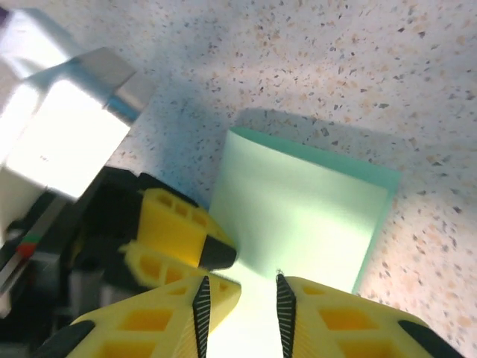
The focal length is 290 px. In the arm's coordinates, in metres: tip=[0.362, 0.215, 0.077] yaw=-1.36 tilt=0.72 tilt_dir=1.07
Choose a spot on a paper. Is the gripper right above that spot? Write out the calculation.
Paper: pixel (302, 209)
Where the gripper would land: (312, 249)
Error right in the picture ≈ -0.004 m
Error up in the picture ≈ 0.020 m
Picture right, in the arm's axes = (cos(yaw), sin(yaw)) = (cos(-1.36), sin(-1.36)) = (0.209, -0.978)
Picture up, in the arm's axes = (-sin(yaw), cos(yaw)) = (0.978, 0.209)
Move = error right · picture right + error up · picture up = -0.004 · (0.209, -0.978) + 0.020 · (0.978, 0.209) = (0.019, 0.008) m
New position = tip + move = (0.362, 0.215) + (0.019, 0.008) = (0.381, 0.223) m
Distance to move = √(0.019² + 0.008²) = 0.021 m
Lined up (within 0.02 m)? 0.021 ≥ 0.02, so no
